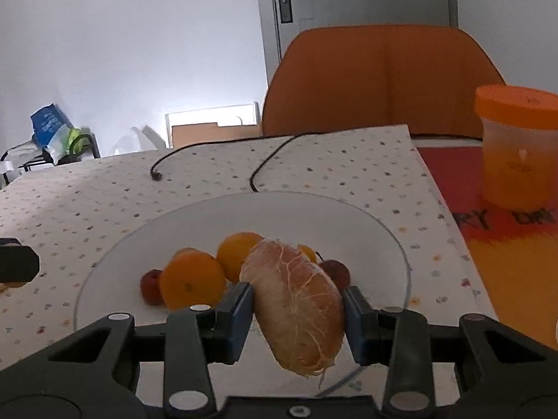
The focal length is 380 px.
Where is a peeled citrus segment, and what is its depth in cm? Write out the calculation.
Position in the image: (299, 305)
Edge pixels: (258, 323), (335, 285)
Apparent size = √((335 − 258)² + (323 − 285)²) = 86 px
Actual size ≈ 3.0 cm
Depth = focal length × actual size ÷ apparent size = 380 × 3.0 ÷ 86 = 13.3 cm
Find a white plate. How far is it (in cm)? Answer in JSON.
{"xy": [341, 231], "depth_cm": 27.0}
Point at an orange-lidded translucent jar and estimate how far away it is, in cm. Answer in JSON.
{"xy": [526, 122], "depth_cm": 27.8}
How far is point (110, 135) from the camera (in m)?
1.83
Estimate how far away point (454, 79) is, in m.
0.66
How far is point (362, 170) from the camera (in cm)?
42.8
